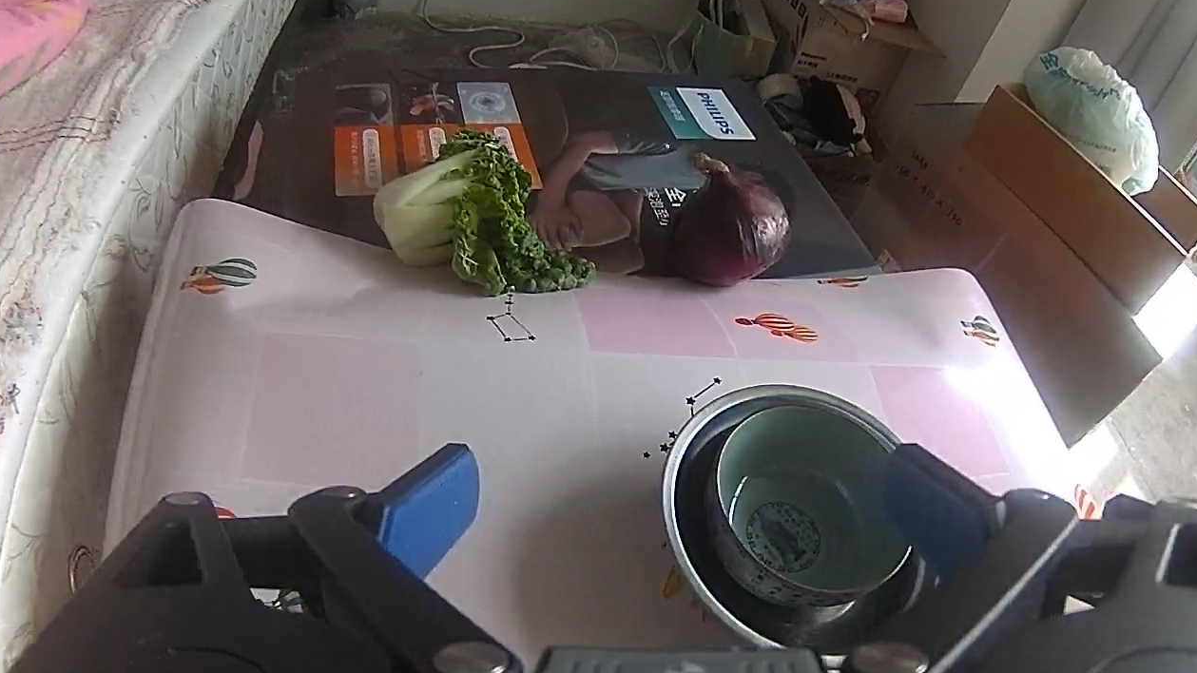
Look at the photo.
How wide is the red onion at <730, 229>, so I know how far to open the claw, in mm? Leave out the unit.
93
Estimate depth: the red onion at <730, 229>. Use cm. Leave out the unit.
55.9
